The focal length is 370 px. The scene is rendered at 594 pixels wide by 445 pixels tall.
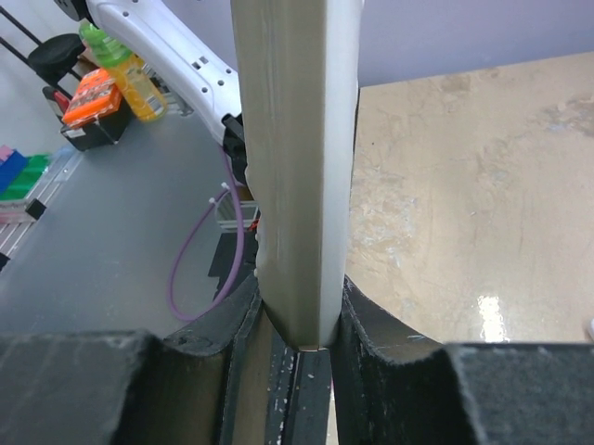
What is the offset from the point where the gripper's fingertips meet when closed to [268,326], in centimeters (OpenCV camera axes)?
(-1.0, 1.3, -3.4)

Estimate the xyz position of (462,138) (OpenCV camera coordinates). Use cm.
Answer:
(21.0, -11.9, 48.3)

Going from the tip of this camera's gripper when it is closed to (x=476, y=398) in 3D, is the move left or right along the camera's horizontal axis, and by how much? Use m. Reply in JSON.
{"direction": "right", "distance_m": 0.016}

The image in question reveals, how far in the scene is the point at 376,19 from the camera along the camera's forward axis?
1.829 ft

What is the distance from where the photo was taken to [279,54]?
0.063 m

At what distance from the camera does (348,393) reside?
80mm

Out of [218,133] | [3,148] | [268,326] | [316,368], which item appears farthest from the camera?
[3,148]

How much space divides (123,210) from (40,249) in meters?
0.152

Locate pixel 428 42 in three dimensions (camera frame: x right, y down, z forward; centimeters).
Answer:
(19.5, -29.3, 57.0)

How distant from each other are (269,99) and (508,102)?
539 millimetres

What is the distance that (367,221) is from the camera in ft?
1.454

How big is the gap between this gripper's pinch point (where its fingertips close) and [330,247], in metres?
0.067

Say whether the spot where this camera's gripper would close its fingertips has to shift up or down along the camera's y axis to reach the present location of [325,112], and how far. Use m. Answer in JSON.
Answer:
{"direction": "up", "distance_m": 0.039}

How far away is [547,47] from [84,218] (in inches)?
30.61

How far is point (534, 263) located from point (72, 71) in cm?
237.4

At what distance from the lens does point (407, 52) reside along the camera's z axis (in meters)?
0.587

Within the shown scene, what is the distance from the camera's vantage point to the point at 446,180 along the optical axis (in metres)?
0.447

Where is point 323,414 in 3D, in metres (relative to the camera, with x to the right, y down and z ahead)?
(0.017, 0.168, 0.326)

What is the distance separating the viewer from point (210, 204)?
527 mm

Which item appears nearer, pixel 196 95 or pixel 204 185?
pixel 196 95

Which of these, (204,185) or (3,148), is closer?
(204,185)

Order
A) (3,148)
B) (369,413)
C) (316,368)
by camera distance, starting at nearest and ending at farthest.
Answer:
(369,413) < (316,368) < (3,148)

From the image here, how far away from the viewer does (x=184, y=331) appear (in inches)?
3.17

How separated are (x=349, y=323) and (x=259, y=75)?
58 millimetres

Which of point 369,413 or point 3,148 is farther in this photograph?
point 3,148

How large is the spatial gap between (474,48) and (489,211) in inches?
12.35

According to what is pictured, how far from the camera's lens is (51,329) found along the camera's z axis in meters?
0.471
